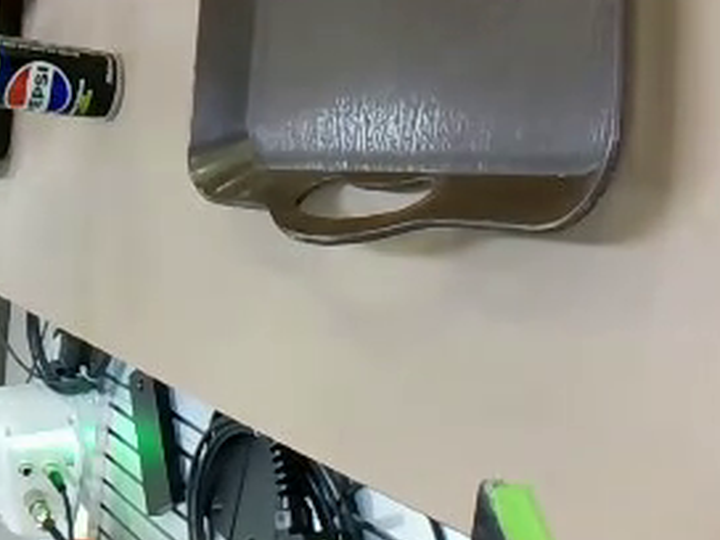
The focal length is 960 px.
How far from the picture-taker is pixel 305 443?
1.483 feet

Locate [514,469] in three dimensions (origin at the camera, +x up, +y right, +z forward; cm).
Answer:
(-7.1, 5.7, 33.9)

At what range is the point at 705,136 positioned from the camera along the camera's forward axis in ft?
0.909

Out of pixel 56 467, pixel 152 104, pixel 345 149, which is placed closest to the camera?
pixel 345 149

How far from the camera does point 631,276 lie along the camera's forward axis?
0.986 feet

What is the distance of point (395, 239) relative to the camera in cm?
40.3

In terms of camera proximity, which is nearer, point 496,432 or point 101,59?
point 496,432

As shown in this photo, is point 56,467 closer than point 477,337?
No

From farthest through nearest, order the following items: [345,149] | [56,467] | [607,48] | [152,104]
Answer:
[56,467]
[152,104]
[345,149]
[607,48]

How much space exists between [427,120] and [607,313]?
11.6 centimetres

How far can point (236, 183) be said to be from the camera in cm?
47.8

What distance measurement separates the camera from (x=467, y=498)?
357 millimetres

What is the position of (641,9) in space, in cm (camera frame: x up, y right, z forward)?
(8.3, 9.3, 29.6)

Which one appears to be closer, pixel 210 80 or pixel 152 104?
pixel 210 80

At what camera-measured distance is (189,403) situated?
88.0cm

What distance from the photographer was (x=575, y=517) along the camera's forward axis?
1.026 ft

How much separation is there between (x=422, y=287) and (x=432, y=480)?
0.077 metres

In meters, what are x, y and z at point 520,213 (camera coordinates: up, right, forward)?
(0.018, 0.053, 0.312)

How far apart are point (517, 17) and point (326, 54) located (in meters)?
0.126

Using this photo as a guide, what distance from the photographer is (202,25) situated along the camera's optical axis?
0.494m

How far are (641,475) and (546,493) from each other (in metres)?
0.043

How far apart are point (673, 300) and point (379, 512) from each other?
39.2cm

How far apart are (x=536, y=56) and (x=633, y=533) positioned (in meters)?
0.164
